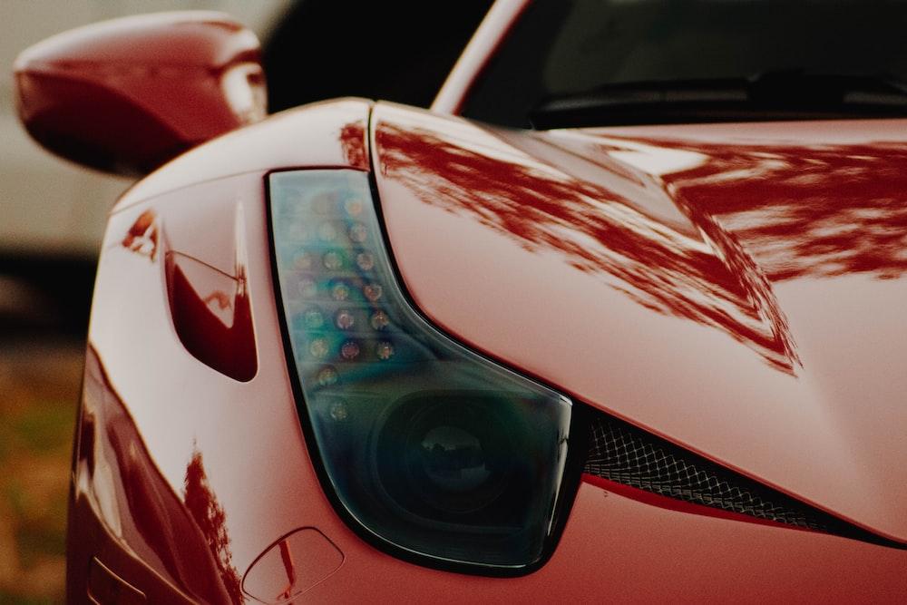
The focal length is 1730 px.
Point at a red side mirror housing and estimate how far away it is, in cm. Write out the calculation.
Location: (140, 87)
Edge pixels: (18, 107), (261, 69)
Size in the image = √((261 - 18)² + (107 - 69)²) = 246 px
Actual size ≈ 23.0 cm
Depth = focal length · actual size / size in the image = 1730 · 23.0 / 246 = 161.7 cm
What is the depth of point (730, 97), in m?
1.57
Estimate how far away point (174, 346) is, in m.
1.08
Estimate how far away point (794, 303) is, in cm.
111.1
